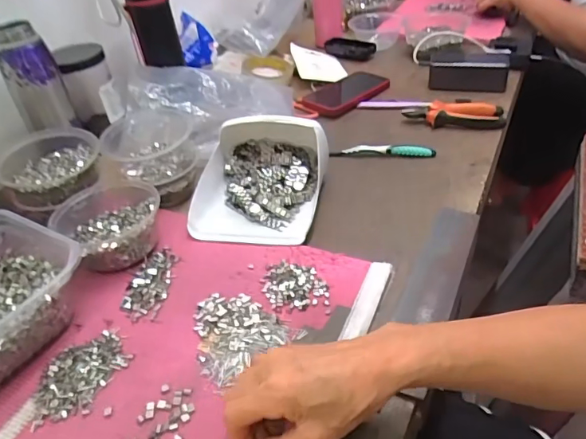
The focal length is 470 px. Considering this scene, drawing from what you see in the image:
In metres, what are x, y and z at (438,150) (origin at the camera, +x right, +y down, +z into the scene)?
(0.208, -0.100, 0.665)

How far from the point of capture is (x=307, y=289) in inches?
18.80

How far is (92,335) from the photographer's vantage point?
0.474 metres

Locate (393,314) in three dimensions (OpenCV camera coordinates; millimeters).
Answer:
(97, 90, 456)

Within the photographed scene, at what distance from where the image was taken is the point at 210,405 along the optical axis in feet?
1.321

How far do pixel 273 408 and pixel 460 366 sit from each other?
13.0 centimetres

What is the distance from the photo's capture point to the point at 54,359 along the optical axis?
448 millimetres

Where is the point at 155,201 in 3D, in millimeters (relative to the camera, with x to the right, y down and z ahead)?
(-159, -22, 560)

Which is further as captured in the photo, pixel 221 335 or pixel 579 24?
pixel 579 24

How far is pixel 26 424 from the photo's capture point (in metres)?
0.409

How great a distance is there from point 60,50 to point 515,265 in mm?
865

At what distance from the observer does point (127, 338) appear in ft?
1.525

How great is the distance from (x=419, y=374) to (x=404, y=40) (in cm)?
84.3

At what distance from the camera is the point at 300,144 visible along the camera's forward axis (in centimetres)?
64.7

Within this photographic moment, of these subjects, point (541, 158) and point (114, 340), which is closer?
point (114, 340)

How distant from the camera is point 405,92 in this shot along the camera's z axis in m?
0.831

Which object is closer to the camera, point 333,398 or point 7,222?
point 333,398

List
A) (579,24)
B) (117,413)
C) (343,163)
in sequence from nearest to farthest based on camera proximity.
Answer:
(117,413)
(343,163)
(579,24)

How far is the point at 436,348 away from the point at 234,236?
0.968 ft

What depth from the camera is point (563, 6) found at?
98.3 centimetres

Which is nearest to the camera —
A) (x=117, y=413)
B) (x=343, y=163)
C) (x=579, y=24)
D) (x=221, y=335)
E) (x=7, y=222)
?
(x=117, y=413)

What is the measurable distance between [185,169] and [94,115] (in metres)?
0.284

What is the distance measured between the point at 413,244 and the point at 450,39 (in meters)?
0.560
